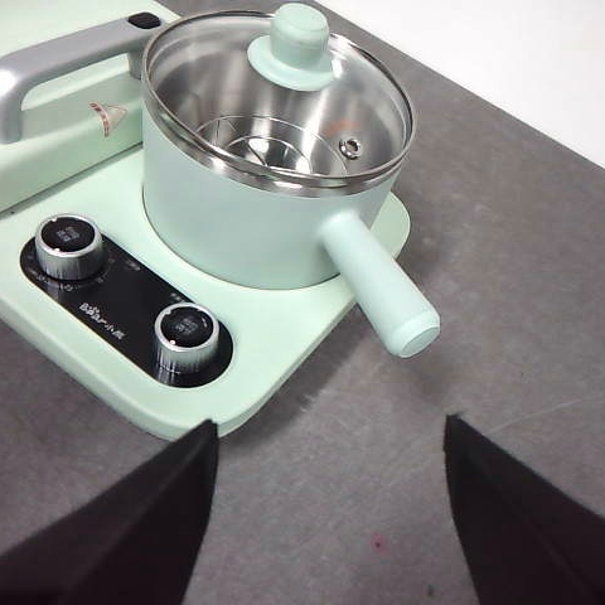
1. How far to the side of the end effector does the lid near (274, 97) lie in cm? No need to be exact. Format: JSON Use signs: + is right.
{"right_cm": -4}
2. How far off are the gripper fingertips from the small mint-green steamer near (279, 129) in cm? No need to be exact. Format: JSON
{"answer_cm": 29}
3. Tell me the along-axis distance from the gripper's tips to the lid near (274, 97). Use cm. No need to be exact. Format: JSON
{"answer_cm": 27}
